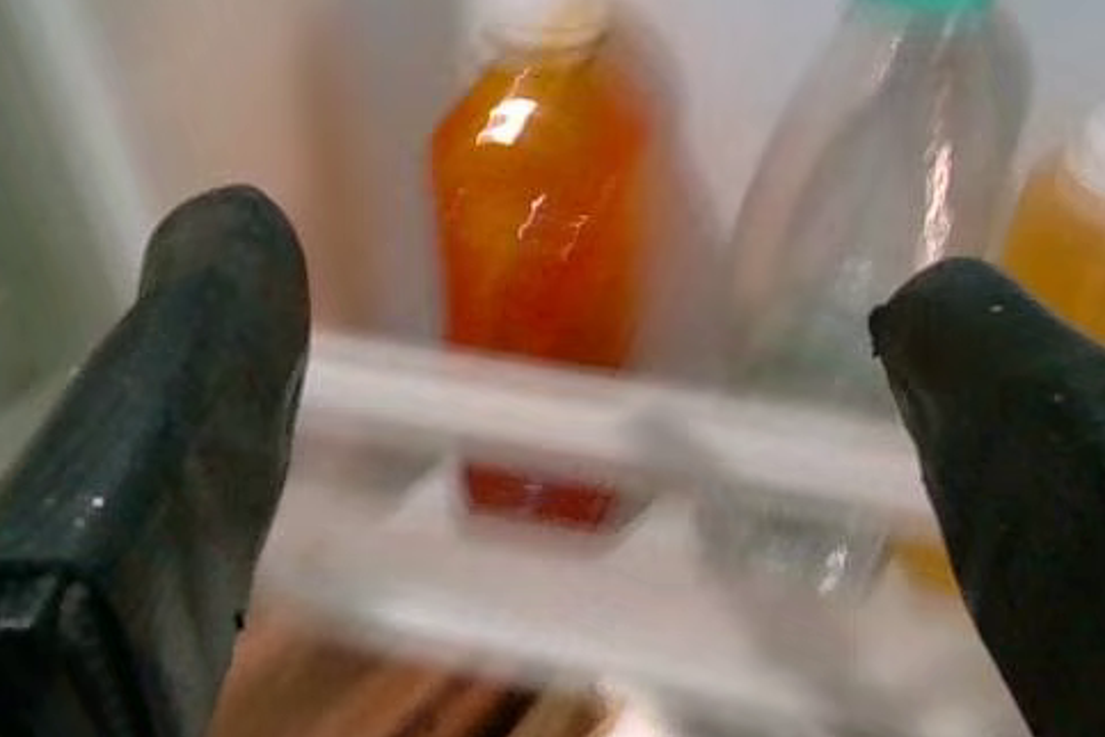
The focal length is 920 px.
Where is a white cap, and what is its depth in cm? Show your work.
Position in the image: (534, 5)
Opposite edges: (481, 6), (609, 6)
Size in pixels = 609 − 481 = 128 px
Actual size ≈ 3.1 cm
Distance from the camera = focal length × actual size / size in pixels = 920 × 3.1 / 128 = 22.3 cm
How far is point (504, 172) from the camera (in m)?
0.232
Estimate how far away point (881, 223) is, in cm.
21.0
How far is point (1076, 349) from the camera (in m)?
0.076
